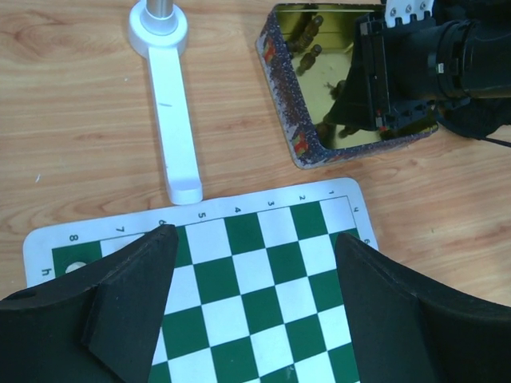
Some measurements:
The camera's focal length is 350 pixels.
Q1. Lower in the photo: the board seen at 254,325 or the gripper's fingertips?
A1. the board seen at 254,325

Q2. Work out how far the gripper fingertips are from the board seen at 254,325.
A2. 19.8 cm

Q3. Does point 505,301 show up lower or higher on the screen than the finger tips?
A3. lower

